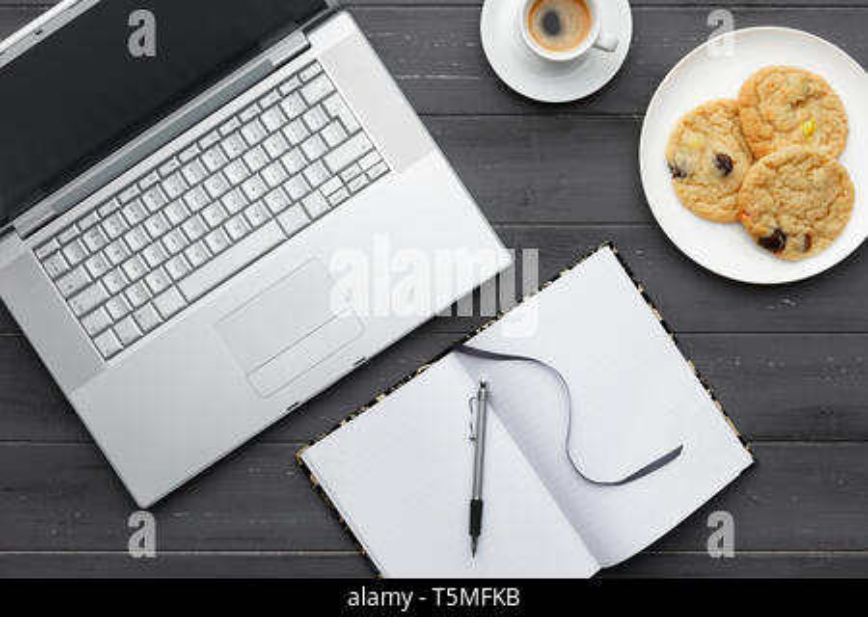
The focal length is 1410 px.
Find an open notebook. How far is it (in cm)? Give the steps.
Location: (533, 448)
Edge pixels: (340, 513), (703, 386)
Apparent span = sqrt((703 - 340)^2 + (513 - 386)^2) = 385 px
Actual span ≈ 31.1 cm
Depth = focal length * actual span / apparent span = 1410 * 31.1 / 385 = 113.9 cm
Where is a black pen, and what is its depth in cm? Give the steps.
Location: (479, 465)
Edge pixels: (473, 556), (483, 380)
Apparent span = sqrt((483 - 473)^2 + (556 - 380)^2) = 176 px
Actual span ≈ 14.0 cm
Depth = focal length * actual span / apparent span = 1410 * 14.0 / 176 = 112.2 cm
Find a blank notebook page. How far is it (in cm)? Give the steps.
Location: (434, 481)
Edge pixels: (338, 430), (593, 573)
Apparent span = sqrt((593 - 338)^2 + (573 - 430)^2) = 292 px
Actual span ≈ 23.6 cm
Depth = focal length * actual span / apparent span = 1410 * 23.6 / 292 = 114.0 cm
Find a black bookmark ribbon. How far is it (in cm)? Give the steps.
Location: (569, 417)
Edge pixels: (460, 346), (649, 475)
Apparent span = sqrt((649 - 460)^2 + (475 - 346)^2) = 229 px
Actual span ≈ 18.6 cm
Depth = focal length * actual span / apparent span = 1410 * 18.6 / 229 = 114.5 cm
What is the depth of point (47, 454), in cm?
116.3
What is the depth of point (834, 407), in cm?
116.0
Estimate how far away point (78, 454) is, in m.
1.161
